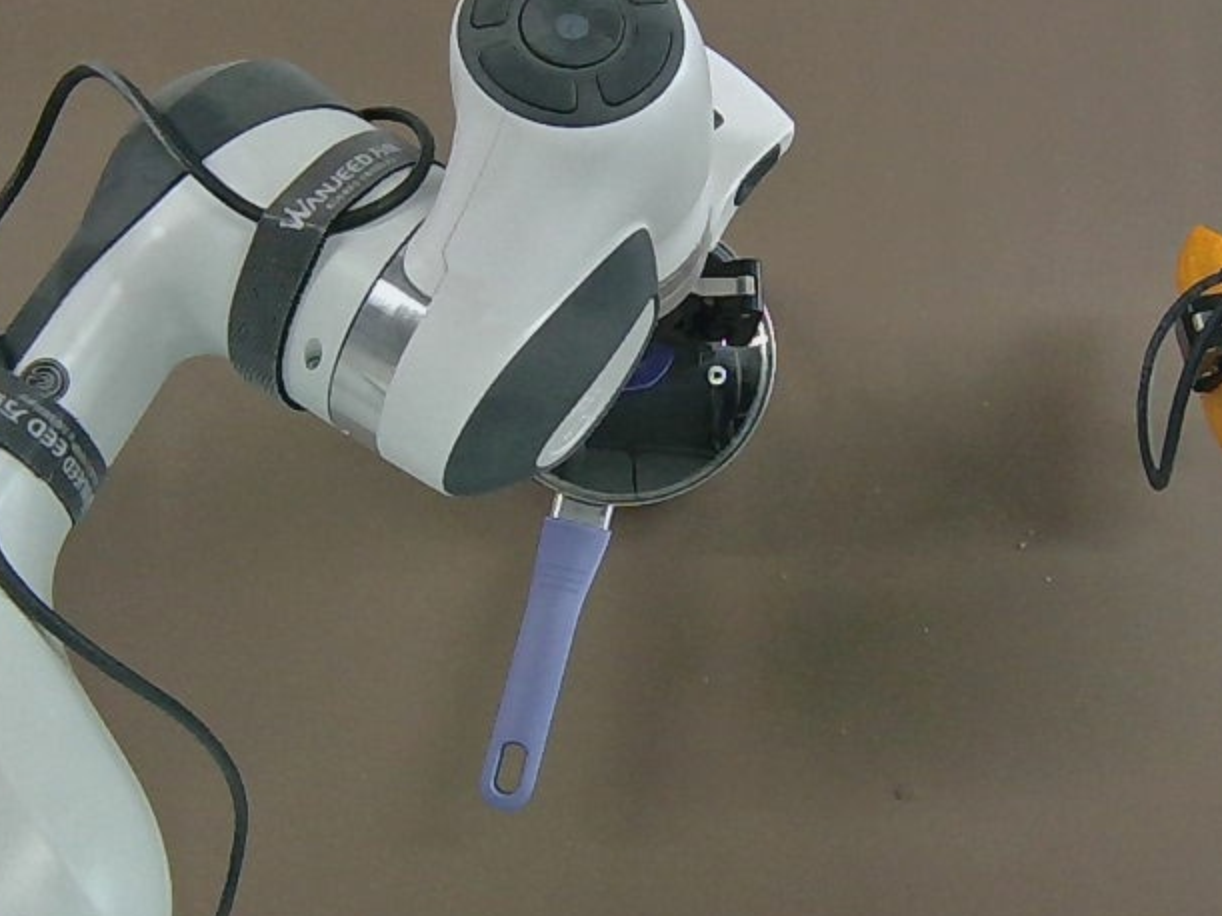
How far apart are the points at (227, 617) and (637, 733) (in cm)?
26.3
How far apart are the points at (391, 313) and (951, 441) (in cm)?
50.7
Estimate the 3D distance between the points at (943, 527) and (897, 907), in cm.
23.2
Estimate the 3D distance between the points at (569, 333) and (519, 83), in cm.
7.9
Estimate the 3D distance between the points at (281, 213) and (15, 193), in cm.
52.4
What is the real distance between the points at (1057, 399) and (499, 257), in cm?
53.3
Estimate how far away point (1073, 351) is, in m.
0.861
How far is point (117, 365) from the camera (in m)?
0.439
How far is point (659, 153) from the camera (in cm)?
43.2
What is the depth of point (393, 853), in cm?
83.3
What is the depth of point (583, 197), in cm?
42.2
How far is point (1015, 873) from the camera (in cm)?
83.4
